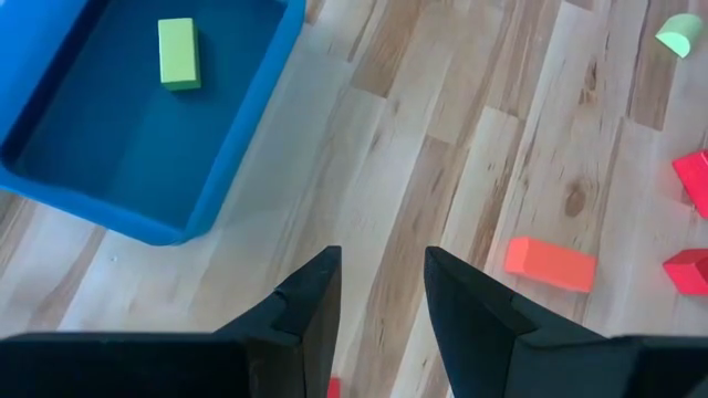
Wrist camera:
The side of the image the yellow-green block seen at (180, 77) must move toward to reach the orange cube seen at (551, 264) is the right.
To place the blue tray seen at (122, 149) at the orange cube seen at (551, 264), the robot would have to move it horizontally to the right in the image.
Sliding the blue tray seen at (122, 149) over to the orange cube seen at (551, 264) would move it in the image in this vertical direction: down.
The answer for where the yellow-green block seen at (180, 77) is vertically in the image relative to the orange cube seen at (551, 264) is up.
